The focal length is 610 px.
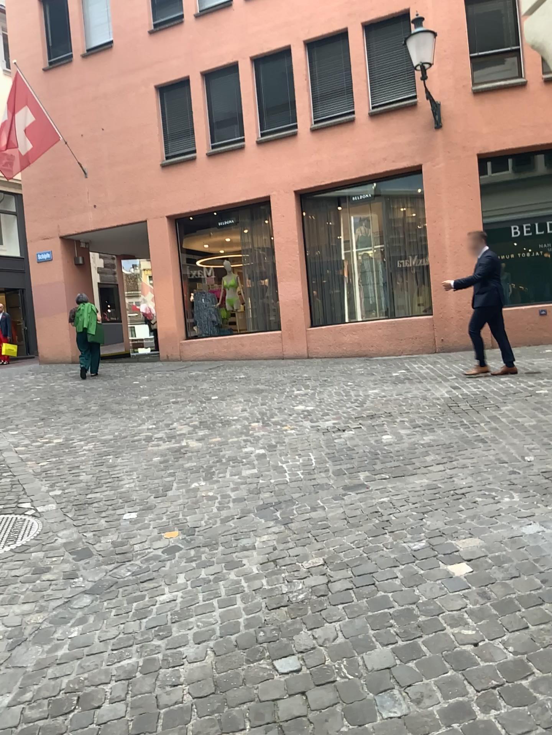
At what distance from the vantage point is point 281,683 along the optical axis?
2064 millimetres

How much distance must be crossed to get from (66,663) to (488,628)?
1.60m

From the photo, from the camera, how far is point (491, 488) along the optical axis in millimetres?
3533

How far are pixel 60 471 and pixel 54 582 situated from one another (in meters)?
2.03

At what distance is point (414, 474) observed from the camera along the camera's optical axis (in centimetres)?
406

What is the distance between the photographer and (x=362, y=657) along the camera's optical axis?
6.97ft

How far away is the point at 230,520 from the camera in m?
3.65

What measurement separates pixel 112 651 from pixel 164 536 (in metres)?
1.10

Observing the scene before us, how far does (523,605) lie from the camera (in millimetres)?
2264

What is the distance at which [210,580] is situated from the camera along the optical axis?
2.87 meters

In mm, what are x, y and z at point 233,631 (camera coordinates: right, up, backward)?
(-164, -1069, -2402)

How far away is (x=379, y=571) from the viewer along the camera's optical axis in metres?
2.68

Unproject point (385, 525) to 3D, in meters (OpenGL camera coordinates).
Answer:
(0.58, -0.87, -3.19)

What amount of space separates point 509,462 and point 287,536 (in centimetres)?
168

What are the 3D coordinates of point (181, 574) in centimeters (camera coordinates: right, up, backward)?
(-46, -105, -298)

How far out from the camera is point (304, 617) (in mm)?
2414
